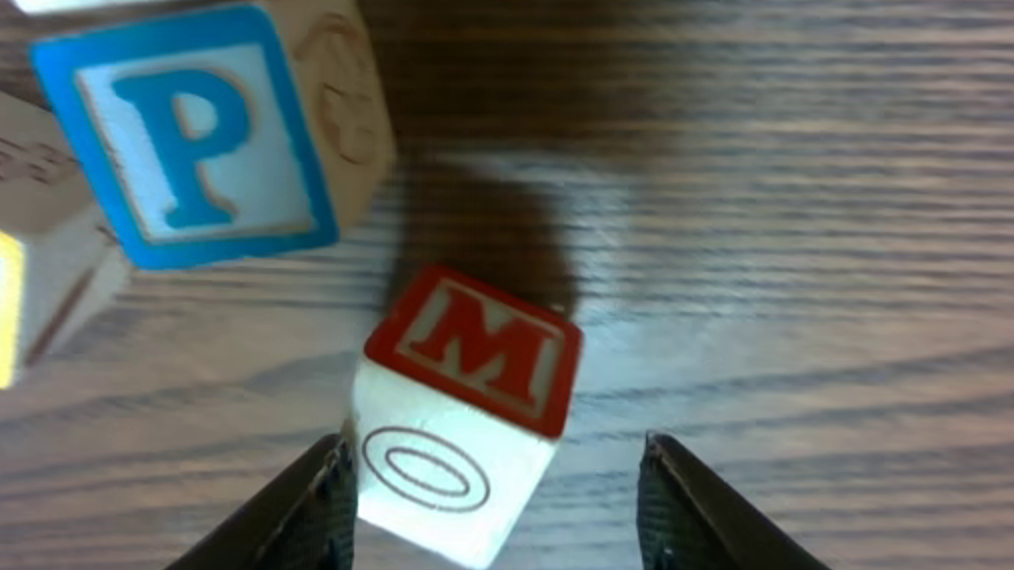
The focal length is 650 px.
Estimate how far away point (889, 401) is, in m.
0.118
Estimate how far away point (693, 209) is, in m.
0.105
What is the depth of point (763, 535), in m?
0.063
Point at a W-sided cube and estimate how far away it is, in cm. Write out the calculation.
Position in the image: (467, 371)
Opposite edges: (402, 537), (504, 294)
Apparent size = √((504 - 402)² + (537 - 294)²) = 264 px
Actual size ≈ 4.1 cm
Depth = focal length · actual size / apparent size = 650 · 4.1 / 264 = 10.1 cm
